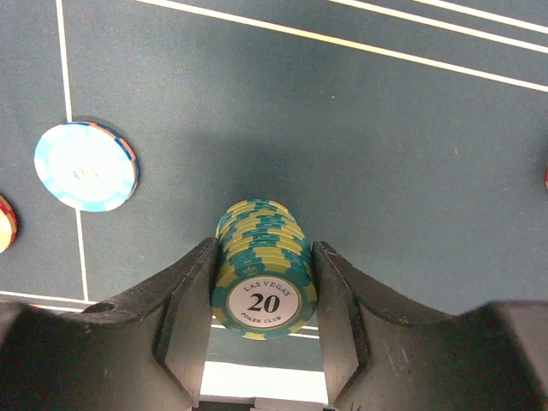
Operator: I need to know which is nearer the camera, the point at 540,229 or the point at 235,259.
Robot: The point at 235,259
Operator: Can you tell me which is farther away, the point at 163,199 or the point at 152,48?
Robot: The point at 163,199
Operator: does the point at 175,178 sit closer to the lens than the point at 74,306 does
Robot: Yes
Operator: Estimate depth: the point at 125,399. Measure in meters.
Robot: 0.061 m
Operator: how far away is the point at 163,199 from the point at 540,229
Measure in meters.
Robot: 0.188 m
